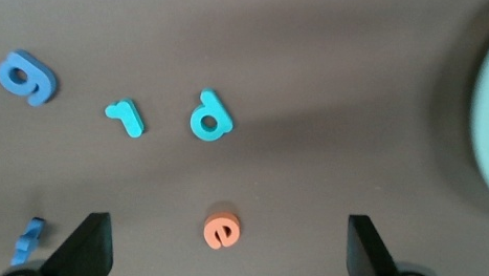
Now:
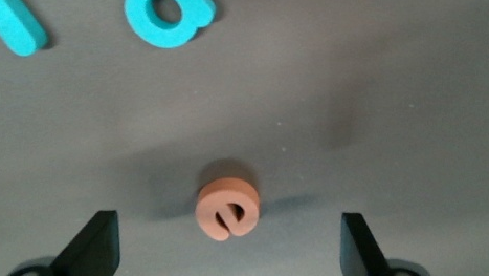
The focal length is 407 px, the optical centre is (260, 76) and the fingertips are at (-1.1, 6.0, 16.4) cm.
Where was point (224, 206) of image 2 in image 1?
[220, 227]
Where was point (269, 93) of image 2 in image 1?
[253, 167]
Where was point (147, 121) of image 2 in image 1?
[186, 176]
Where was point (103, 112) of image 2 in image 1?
[164, 169]
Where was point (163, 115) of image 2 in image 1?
[196, 174]
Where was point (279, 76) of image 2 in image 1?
[259, 158]
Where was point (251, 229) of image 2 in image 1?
[235, 242]
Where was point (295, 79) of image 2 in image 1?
[268, 160]
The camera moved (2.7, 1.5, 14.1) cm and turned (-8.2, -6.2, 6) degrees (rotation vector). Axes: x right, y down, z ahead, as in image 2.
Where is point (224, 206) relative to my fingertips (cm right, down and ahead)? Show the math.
In image 1: (220, 227)
Lens distortion: small
Without the rotation = (220, 227) rotated by (8.2, 6.2, -6) degrees = (277, 164)
Disparity in x = 277 - 224 = 53 px
Pixels from centre = 277 - 260 = 17 px
Depth = (focal length × move right - pixels from centre × move ahead) / disparity = (407 × 2.7 - 17 × 14.1) / 53 = (1098.9 - 239.7) / 53 = 859.2 / 53 = 16.2 cm
Right of the camera = (x - centre x) × depth / focal length = (224 - 260) × 16.2 / 407 = -1.4 cm
Down from the camera = (y - centre y) × depth / focal length = (206 - 76) × 16.2 / 407 = 5.2 cm
Offset = (right, down, depth) - fingertips = (-1.4, 5.2, 16.2) - (-1.1, 6.0, 16.4) = (-0.3, -0.8, -0.2) cm
Between the fingers? yes
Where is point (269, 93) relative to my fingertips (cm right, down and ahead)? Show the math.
In image 1: (253, 167)
Lens distortion: small
Without the rotation = (253, 167) rotated by (8.2, 6.2, -6) degrees = (303, 106)
Disparity in x = 303 - 269 = 34 px
Pixels from centre = 303 - 260 = 43 px
Depth = (focal length × move right - pixels from centre × move ahead) / disparity = (407 × 2.7 - 43 × 14.1) / 34 = (1098.9 - 606.3) / 34 = 492.6 / 34 = 14.5 cm
Right of the camera = (x - centre x) × depth / focal length = (269 - 260) × 14.5 / 407 = 0.3 cm
Down from the camera = (y - centre y) × depth / focal length = (93 - 76) × 14.5 / 407 = 0.6 cm
Offset = (right, down, depth) - fingertips = (0.3, 0.6, 14.5) - (-1.1, 6.0, 16.4) = (1.4, -5.4, -1.9) cm
Between the fingers? no
